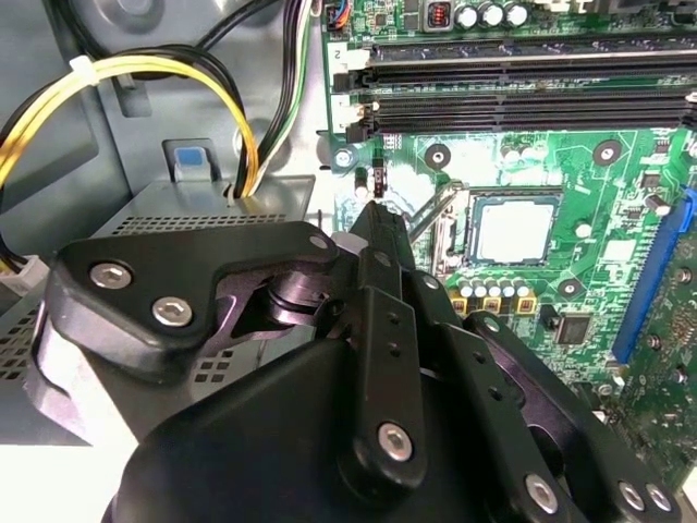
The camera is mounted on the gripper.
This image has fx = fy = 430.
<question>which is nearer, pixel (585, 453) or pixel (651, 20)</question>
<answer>pixel (585, 453)</answer>
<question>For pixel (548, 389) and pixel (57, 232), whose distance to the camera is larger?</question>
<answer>pixel (57, 232)</answer>
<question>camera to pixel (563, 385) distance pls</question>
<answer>10.8 cm</answer>
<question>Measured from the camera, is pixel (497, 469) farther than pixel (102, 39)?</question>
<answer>no</answer>
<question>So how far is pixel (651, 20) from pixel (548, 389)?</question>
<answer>15.3 cm</answer>
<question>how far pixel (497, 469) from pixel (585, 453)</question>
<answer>3.3 cm</answer>
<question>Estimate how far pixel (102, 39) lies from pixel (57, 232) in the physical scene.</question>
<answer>8.7 cm</answer>
